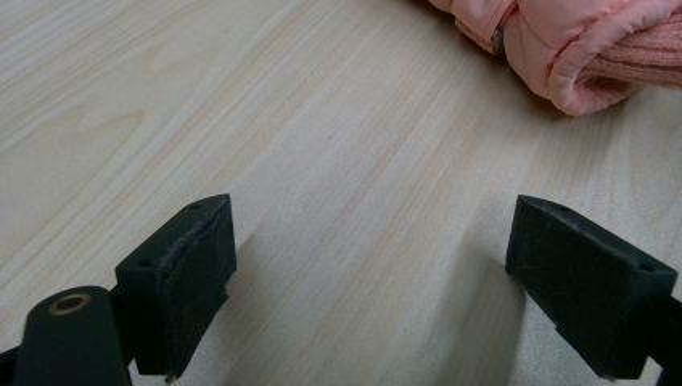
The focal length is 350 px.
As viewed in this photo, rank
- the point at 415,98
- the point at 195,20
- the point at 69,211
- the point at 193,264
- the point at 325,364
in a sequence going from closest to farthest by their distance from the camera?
the point at 193,264 → the point at 325,364 → the point at 69,211 → the point at 415,98 → the point at 195,20

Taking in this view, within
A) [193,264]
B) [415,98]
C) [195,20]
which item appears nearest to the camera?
[193,264]

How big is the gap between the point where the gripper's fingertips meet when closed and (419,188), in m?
0.019

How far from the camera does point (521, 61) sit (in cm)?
12.2

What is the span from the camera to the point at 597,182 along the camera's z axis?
0.117m

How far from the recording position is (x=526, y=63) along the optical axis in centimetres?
11.9

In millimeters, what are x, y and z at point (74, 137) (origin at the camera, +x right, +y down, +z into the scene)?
(-97, -20, 126)

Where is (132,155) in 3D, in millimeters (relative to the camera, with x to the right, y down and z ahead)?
(-73, -13, 122)

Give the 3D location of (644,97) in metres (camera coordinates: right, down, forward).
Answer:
(0.118, -0.037, 0.135)

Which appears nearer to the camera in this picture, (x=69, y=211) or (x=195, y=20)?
(x=69, y=211)

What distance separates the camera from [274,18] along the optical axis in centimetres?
15.7

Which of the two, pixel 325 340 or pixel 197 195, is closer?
pixel 325 340

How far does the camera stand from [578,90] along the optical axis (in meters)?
0.118

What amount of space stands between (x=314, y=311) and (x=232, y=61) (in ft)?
0.346

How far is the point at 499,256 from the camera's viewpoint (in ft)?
0.346

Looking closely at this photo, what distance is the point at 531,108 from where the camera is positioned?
0.434ft

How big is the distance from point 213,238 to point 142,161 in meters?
0.064

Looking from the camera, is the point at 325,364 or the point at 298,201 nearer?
the point at 325,364

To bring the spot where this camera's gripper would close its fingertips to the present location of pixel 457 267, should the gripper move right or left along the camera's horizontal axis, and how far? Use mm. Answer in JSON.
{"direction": "right", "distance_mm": 25}

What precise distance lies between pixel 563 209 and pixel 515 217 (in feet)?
0.038

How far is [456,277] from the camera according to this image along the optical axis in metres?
0.103

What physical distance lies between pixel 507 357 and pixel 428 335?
0.021m

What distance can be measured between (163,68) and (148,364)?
121 millimetres

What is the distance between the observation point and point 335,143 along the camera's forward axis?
4.91 inches

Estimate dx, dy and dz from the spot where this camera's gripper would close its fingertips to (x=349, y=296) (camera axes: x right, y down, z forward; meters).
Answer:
(-0.007, 0.022, -0.014)

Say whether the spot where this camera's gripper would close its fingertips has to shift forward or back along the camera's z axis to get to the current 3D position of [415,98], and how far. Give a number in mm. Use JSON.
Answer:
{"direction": "forward", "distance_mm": 21}
